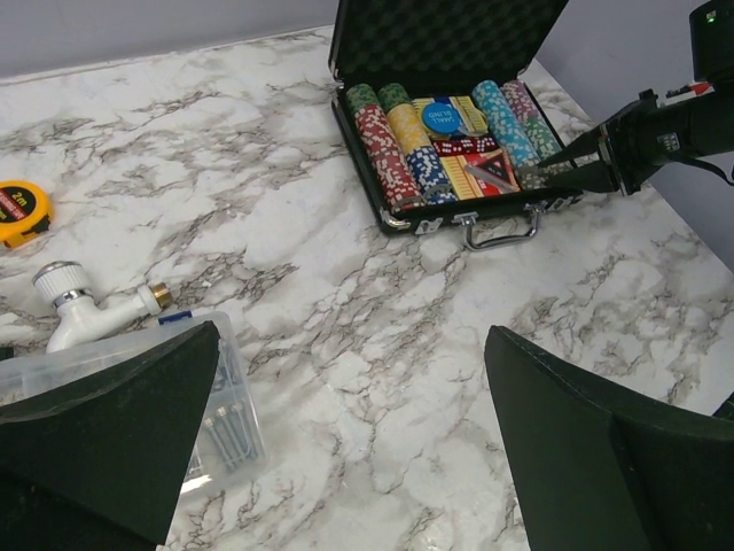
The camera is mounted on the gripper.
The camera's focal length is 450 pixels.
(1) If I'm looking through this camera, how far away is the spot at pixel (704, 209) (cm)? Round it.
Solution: Its depth is about 65 cm.
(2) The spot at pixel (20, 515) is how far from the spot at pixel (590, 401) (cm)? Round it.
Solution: About 10 cm, straight-line.
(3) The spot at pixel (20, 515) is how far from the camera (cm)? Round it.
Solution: Maybe 7 cm.
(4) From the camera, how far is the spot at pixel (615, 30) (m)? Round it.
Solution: That's 0.66 m.
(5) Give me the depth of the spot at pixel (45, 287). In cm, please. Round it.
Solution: I'd say 37 cm.
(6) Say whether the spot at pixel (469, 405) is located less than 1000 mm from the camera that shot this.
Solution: yes
